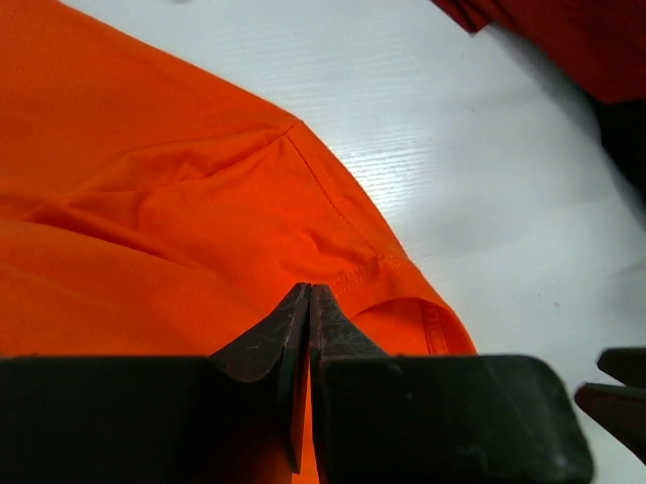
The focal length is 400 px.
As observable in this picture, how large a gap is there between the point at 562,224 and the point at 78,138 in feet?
1.082

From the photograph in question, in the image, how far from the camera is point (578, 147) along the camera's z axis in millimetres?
307

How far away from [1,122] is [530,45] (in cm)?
36.9

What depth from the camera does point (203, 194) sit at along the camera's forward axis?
226 millimetres

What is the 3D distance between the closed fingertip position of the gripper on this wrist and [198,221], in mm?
104

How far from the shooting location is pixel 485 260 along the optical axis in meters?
0.274

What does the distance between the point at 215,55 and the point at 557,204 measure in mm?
266

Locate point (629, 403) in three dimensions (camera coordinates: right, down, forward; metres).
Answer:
(0.130, 0.067, 0.168)

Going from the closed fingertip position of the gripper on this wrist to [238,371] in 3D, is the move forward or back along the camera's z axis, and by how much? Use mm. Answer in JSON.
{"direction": "back", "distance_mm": 82}

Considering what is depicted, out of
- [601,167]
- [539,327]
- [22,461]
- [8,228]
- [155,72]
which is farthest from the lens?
[601,167]

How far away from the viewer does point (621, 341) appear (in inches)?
11.26

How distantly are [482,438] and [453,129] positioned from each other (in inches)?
11.28

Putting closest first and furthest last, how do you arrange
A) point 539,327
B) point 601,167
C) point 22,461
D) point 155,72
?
point 22,461 → point 155,72 → point 539,327 → point 601,167

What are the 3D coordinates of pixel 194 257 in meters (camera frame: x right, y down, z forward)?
(-0.074, 0.006, 0.223)

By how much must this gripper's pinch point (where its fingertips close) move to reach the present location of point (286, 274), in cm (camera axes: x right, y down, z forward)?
(-1.8, 0.0, 8.5)

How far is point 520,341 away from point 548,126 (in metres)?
0.167

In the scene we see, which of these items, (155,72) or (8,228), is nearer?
(8,228)

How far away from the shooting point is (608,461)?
26.8 cm

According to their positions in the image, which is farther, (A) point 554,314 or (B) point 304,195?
(A) point 554,314

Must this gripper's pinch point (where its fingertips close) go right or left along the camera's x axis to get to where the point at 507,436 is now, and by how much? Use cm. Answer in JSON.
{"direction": "right", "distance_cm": 2.0}

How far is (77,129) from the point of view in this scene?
227 millimetres

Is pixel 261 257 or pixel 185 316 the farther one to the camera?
pixel 261 257

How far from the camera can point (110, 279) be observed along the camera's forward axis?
203 mm

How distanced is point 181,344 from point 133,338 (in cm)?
2.3

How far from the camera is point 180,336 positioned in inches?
8.06

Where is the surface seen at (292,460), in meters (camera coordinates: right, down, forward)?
(-0.008, 0.054, 0.099)

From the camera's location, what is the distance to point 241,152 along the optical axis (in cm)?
23.3
